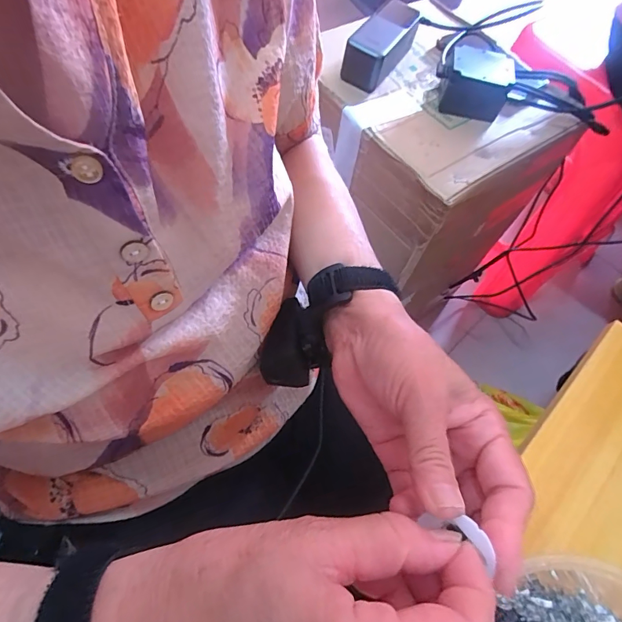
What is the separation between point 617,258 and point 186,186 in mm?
1166

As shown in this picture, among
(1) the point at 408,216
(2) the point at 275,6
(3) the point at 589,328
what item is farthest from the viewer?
(3) the point at 589,328

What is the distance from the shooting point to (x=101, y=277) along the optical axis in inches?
7.84

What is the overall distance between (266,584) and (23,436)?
0.174m

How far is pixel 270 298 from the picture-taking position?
0.275 metres

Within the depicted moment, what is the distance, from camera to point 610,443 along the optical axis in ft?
1.127

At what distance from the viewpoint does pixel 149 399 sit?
0.801ft

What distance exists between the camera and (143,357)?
0.223 meters

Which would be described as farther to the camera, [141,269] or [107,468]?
[107,468]

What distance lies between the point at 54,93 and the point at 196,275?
0.374ft

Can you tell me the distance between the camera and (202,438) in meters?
0.293

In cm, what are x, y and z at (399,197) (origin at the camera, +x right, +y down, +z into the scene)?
(11.5, -14.8, 53.9)

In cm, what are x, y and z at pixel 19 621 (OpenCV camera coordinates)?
(-10.2, 10.9, 13.6)

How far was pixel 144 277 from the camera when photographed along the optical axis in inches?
8.29

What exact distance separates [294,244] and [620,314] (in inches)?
39.92

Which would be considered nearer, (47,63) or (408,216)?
(47,63)

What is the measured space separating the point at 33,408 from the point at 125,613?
0.113 meters

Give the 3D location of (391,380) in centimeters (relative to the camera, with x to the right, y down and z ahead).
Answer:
(4.0, 3.5, 20.4)

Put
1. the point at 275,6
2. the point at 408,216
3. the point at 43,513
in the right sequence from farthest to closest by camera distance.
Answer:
1. the point at 408,216
2. the point at 43,513
3. the point at 275,6

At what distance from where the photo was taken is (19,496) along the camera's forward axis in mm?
275

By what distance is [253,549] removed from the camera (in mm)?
139

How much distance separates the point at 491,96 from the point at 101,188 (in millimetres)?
522

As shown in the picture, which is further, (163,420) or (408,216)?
(408,216)
